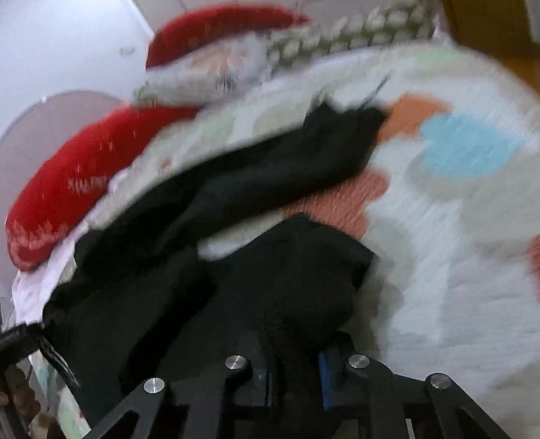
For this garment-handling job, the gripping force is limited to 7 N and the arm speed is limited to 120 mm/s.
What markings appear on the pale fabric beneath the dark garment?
The pale fabric bears blurred patches of colour, including orange-red and light blue ones.
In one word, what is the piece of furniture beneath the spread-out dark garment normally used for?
Sleeping
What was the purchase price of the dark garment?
The photo cannot show that.
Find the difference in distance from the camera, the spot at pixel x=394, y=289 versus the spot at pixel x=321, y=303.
~2.7 centimetres
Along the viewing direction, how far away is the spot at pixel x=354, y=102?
~30.7 centimetres
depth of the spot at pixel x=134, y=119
~69.2 centimetres
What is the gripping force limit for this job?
The gripping force limit is 7 N.
